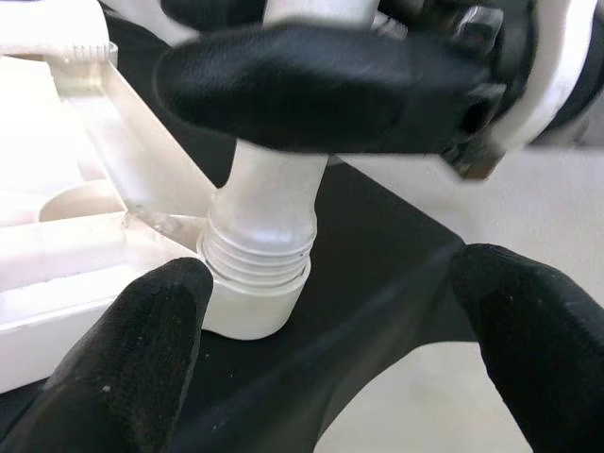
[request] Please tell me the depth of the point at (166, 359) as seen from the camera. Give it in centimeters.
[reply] 7.1 cm.
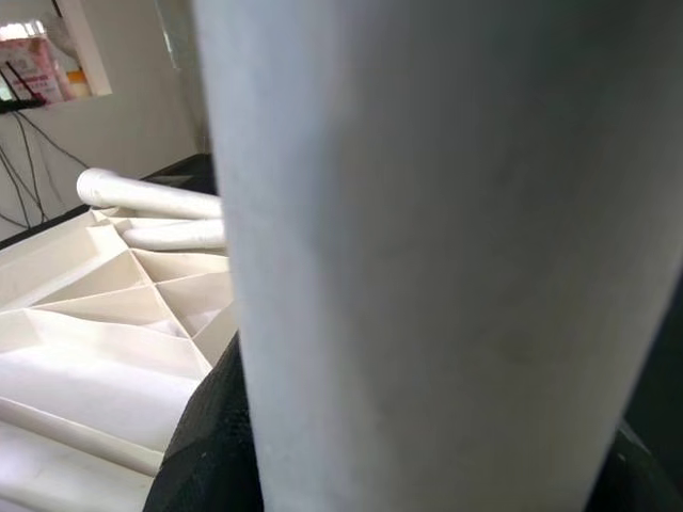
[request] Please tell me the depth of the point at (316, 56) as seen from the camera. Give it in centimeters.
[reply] 4.3 cm.
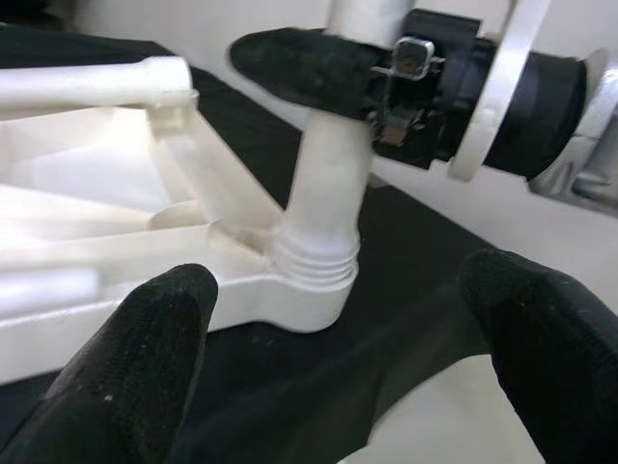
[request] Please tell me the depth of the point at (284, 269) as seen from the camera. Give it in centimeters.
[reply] 25.3 cm.
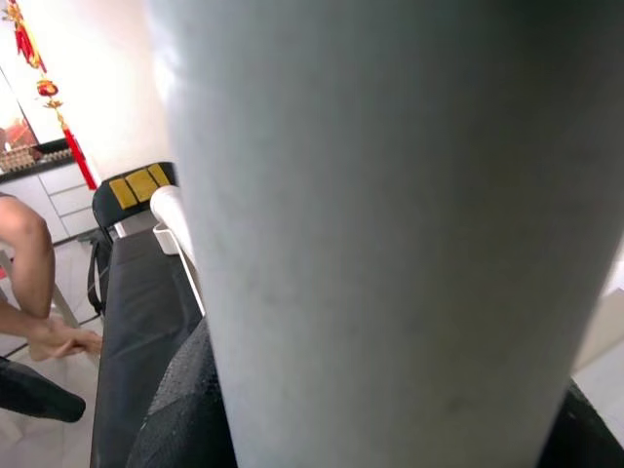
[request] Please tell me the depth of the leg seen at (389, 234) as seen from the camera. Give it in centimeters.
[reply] 4.4 cm.
